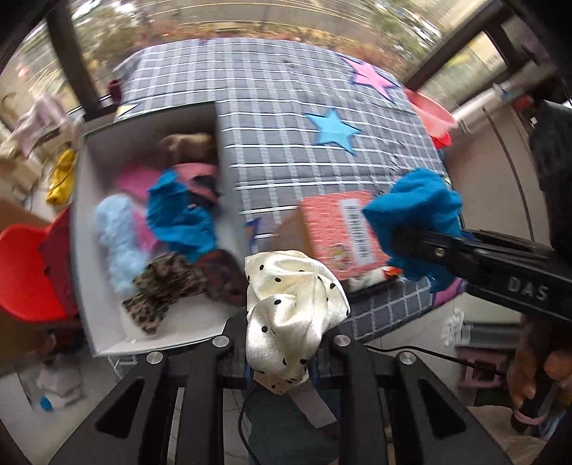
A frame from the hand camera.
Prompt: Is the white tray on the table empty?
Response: No, the white tray has several fabric scrunchies in it.

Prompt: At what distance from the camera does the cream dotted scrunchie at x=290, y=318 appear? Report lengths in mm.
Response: 73

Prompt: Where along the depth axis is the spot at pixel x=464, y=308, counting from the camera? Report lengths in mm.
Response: 1151

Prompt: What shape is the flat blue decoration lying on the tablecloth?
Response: A five-pointed star

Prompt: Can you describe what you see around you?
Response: I'm looking down at a table with a dark checked cloth, where a white tray holds scrunchies in various colours beside a reddish box. My gripper has a cream scrunchie with dark spots, and another black arm on the right is holding a blue one. There are star decorations on the cloth and red seats near the table.

